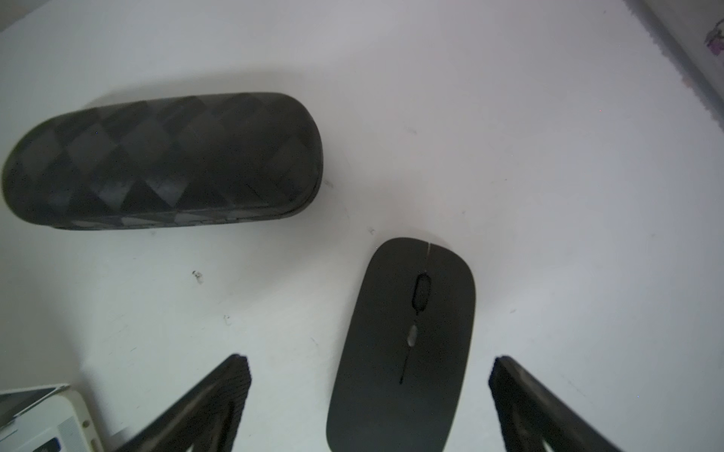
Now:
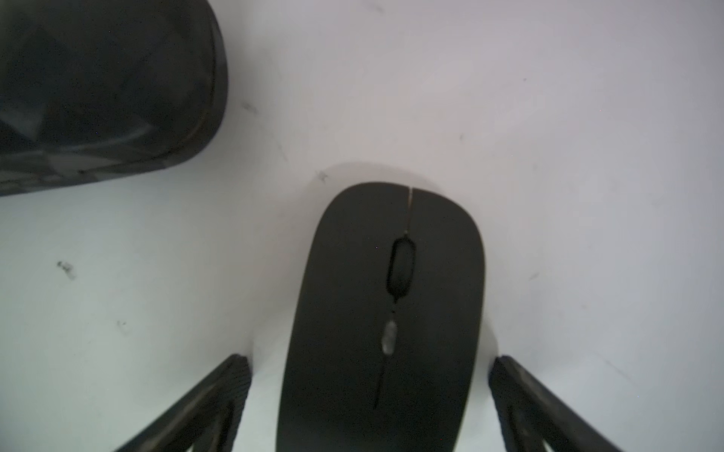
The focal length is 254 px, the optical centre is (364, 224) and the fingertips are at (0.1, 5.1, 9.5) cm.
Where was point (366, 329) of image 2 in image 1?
[397, 330]
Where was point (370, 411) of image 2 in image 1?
[397, 384]
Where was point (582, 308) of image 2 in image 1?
[546, 337]
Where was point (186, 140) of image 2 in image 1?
[299, 205]
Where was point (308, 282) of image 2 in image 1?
[362, 297]
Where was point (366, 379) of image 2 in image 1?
[395, 362]
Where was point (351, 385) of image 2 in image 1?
[384, 367]
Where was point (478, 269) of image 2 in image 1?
[471, 300]
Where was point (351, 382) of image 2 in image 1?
[384, 365]
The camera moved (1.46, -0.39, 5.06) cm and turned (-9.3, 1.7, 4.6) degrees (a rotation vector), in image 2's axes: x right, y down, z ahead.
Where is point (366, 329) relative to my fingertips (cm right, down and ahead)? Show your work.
Match in image 1: (397, 330)
Lens distortion: small
Corrected for the turn = (397, 330) rotated by (9.3, -1.7, -4.6) degrees = (394, 282)
Disparity in y = 282 - 329 = -47 px
Pixels from centre = 282 - 224 = 58 px
Depth = (focal length * move down - pixels from centre * move ahead) / disparity = (254 * (-0.39) - 58 * 5.06) / (-47) = (-99.06 - 293.48) / (-47) = -392.54 / (-47) = 8.4 cm
Right of the camera: about 0.1 cm
Down from the camera: about 3.2 cm
Offset = (right, down, depth) - fingertips = (0.1, 3.2, 8.4) - (0.1, 5.1, 9.5) = (0.0, -1.9, -1.1) cm
Would closing now pinch that exact spot? no
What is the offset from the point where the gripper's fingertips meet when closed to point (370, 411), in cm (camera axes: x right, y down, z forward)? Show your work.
Match in image 1: (397, 384)
Lens distortion: small
Corrected for the turn = (397, 384) rotated by (9.3, -1.7, -4.6) degrees = (397, 328)
Disparity in y = 328 - 411 = -83 px
Pixels from centre = 328 - 224 = 104 px
Depth = (focal length * move down - pixels from centre * move ahead) / disparity = (254 * (-0.39) - 104 * 5.06) / (-83) = (-99.06 - 526.24) / (-83) = -625.3 / (-83) = 7.5 cm
Right of the camera: about 0.2 cm
Down from the camera: about 5.2 cm
Offset = (right, down, depth) - fingertips = (0.2, 5.2, 7.5) - (0.1, 5.1, 9.5) = (0.1, 0.1, -2.0) cm
Would closing now pinch that exact spot? yes
